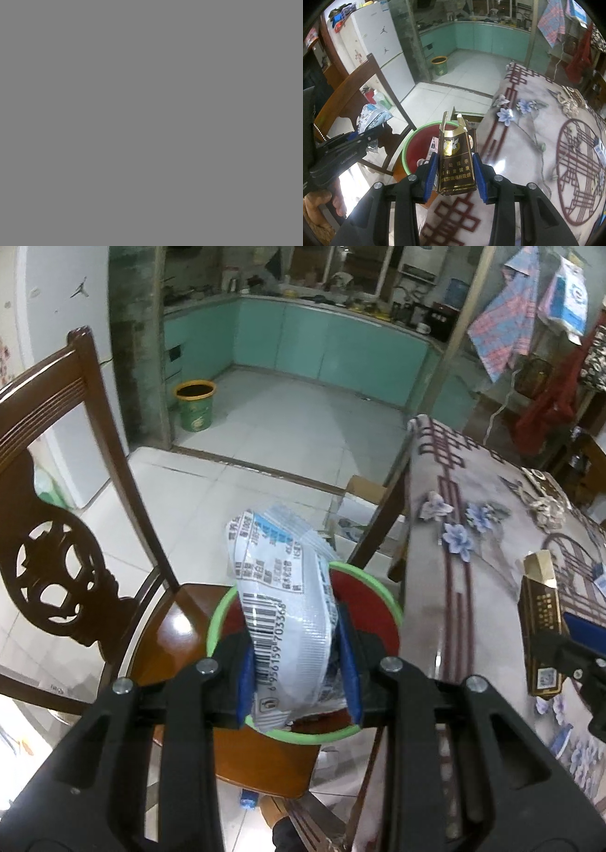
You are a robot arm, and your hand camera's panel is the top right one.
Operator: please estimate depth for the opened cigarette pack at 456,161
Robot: 0.120 m
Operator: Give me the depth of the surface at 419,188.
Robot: 0.069 m
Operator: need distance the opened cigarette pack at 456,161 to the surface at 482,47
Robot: 2.678 m
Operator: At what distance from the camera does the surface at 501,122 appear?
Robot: 0.317 m
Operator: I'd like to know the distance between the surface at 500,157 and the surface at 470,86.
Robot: 1.417 m
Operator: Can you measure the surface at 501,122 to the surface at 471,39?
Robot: 2.514 m
